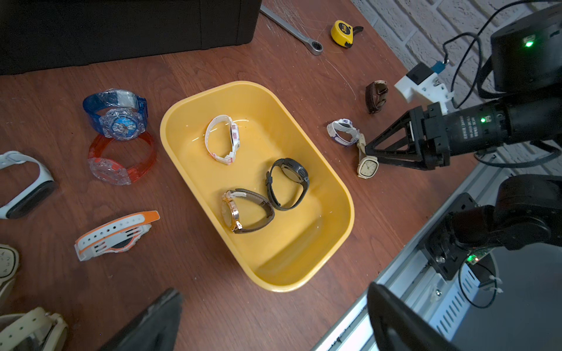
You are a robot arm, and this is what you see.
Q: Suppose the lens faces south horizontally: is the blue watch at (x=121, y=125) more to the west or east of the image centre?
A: east
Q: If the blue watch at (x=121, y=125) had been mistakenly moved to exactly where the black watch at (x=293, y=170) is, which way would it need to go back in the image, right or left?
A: left
